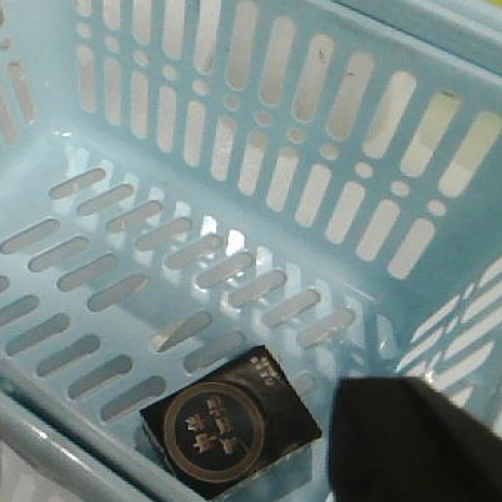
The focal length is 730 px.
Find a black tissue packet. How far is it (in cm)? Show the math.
Pixel: (222, 428)
Opposite edges: (167, 460), (293, 388)
Apparent size = sqrt((293 - 167)^2 + (460 - 388)^2) = 145 px
Actual size ≈ 7.2 cm
Distance = focal length * actual size / apparent size = 730 * 7.2 / 145 = 36.2 cm
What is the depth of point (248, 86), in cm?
36.3
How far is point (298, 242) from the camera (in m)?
0.428
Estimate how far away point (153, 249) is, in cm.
43.5
